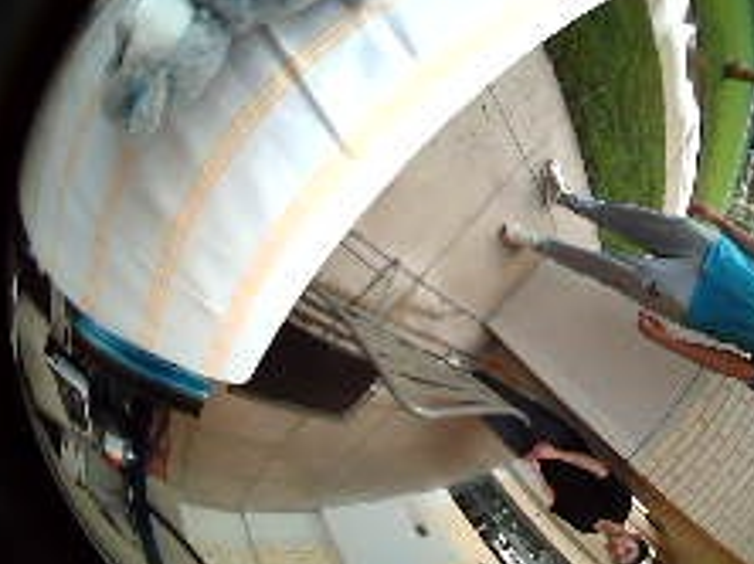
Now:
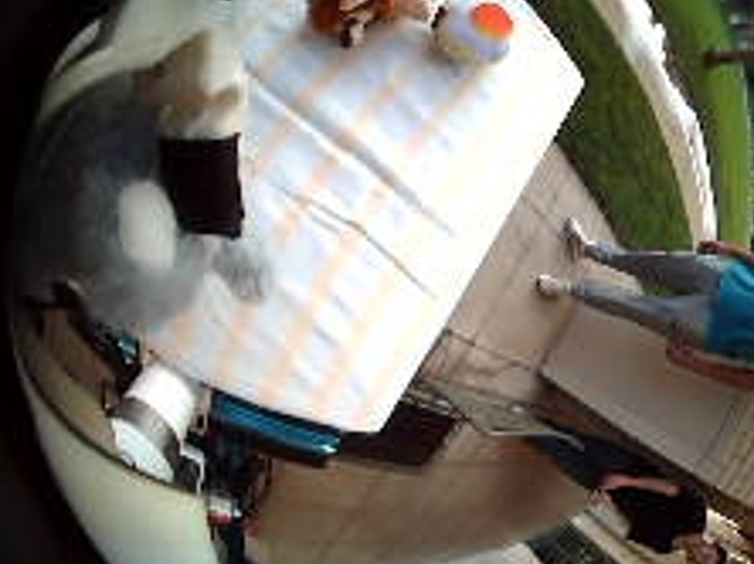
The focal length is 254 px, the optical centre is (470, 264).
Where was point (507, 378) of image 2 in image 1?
[451, 325]
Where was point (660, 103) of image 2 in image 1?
[671, 88]
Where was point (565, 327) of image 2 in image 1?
[523, 281]
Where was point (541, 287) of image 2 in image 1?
[506, 234]
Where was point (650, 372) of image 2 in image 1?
[601, 346]
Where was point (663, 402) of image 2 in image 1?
[609, 380]
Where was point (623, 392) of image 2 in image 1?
[569, 361]
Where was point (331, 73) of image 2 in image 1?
out of view
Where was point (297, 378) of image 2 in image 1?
[118, 274]
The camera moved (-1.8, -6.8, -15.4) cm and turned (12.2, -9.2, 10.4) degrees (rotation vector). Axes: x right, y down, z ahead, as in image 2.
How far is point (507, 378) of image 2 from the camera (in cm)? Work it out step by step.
In image 1: (451, 325)
Lens distortion: small
Corrected for the turn = (451, 325) rotated by (-12.2, 9.2, -10.4) degrees = (509, 385)
Disparity in y = 385 - 378 = 7 px, too small to triangulate
Estimated depth: about 157.0 cm
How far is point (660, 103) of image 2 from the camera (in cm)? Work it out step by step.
In image 1: (671, 88)
Lens distortion: too large to triangulate
Estimated depth: about 193.5 cm
